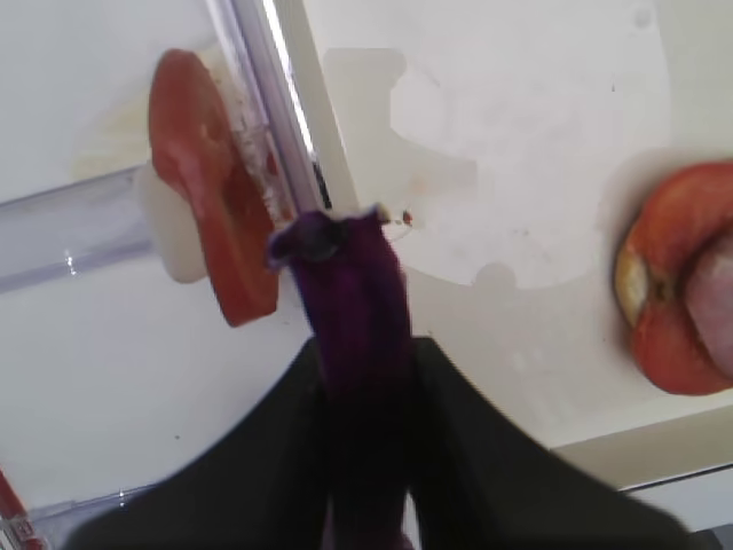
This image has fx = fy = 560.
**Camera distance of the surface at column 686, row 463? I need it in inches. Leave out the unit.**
10.0

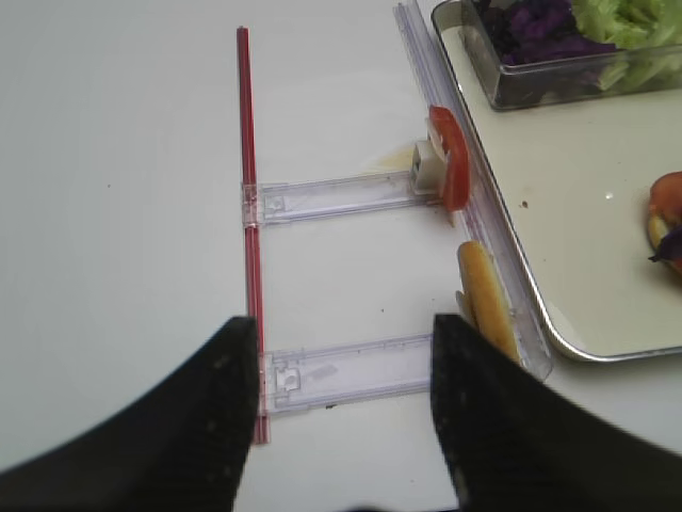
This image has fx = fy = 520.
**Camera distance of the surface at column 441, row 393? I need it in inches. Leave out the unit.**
4.3

